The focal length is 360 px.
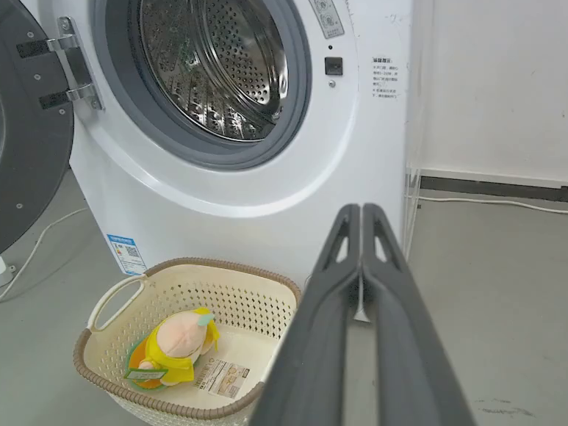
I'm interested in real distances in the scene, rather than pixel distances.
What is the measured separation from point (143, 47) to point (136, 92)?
7.9cm

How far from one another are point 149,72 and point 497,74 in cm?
75.5

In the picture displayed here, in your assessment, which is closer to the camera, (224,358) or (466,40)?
(224,358)

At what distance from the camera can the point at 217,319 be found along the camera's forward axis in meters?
0.732

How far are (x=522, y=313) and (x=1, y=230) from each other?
0.889m

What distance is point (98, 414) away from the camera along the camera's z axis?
2.110 feet

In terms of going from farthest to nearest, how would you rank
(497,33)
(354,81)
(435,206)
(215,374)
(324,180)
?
(435,206)
(497,33)
(215,374)
(324,180)
(354,81)

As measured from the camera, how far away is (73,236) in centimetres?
111.4

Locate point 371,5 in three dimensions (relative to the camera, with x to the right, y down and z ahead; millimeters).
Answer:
(91, -221, 362)

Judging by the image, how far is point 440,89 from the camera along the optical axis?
862 millimetres

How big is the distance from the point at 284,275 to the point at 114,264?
1.654 ft

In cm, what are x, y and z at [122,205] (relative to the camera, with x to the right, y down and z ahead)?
(-29.4, -1.6, 73.2)

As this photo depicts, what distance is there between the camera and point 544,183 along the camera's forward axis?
0.874m

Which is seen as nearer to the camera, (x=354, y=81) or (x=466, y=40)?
(x=354, y=81)

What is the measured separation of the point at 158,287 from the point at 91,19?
432 mm

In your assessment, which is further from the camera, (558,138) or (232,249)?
(558,138)

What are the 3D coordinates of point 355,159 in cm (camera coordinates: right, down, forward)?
(9.5, -7.2, 47.3)

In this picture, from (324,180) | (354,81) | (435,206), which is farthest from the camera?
(435,206)

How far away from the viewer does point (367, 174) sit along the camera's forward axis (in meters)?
0.478

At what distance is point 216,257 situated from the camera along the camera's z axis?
710 mm

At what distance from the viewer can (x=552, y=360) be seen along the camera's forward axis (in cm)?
55.5

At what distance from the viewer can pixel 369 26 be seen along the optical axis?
37.4 cm

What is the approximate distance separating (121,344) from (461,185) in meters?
0.888
